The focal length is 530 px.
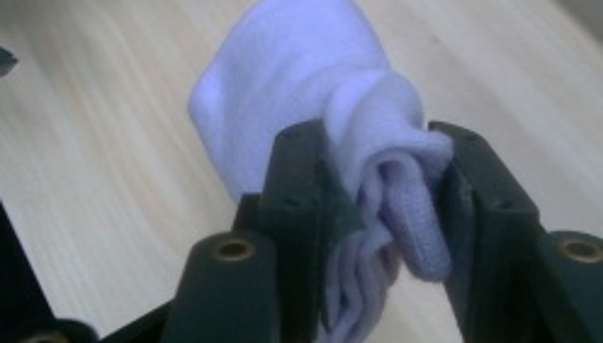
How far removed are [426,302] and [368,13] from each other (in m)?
0.124

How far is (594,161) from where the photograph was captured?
0.198m

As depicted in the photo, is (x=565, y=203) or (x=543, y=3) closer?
(x=565, y=203)

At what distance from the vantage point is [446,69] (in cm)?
21.7

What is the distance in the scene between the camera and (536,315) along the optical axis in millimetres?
70

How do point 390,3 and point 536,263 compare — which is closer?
point 536,263

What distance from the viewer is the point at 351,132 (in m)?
0.090

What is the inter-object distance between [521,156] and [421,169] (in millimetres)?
132

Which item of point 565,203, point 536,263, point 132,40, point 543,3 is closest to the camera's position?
point 536,263

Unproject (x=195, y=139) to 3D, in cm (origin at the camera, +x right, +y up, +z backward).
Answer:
(-4.5, 1.4, -22.7)

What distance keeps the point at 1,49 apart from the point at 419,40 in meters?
0.168

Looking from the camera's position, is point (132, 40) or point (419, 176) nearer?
point (419, 176)

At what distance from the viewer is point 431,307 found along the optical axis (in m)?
0.195

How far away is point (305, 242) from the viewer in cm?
7.4

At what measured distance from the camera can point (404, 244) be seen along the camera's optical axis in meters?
0.087

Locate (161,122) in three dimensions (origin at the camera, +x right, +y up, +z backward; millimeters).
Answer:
(-61, 21, -232)

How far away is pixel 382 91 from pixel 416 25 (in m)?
0.144

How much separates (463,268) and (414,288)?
4.84 inches

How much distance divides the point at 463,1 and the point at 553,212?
9.7 centimetres

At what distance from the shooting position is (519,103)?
20.8 cm

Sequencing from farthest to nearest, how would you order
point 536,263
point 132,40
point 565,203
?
point 132,40
point 565,203
point 536,263

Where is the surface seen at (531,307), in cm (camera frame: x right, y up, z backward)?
(3.1, -1.8, -7.2)

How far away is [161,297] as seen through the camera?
21.3 centimetres
